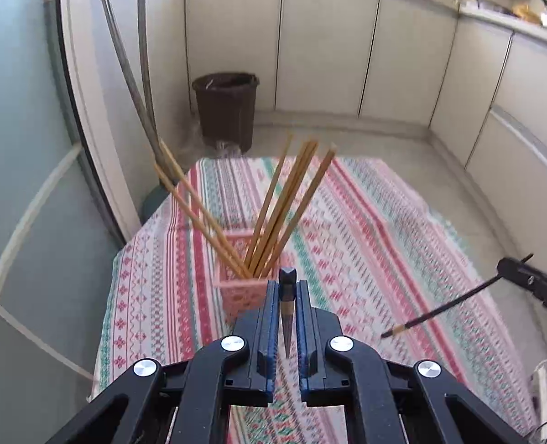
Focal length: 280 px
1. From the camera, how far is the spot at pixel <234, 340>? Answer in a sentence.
I'd say 78 mm.
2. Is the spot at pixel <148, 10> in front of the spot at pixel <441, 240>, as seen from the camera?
nope
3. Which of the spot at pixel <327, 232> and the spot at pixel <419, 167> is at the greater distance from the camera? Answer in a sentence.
The spot at pixel <419, 167> is more distant.
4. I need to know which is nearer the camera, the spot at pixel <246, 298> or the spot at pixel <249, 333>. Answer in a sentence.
The spot at pixel <249, 333> sits closer.
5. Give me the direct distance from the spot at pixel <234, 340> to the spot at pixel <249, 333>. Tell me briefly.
Roughly 10 mm in a straight line.
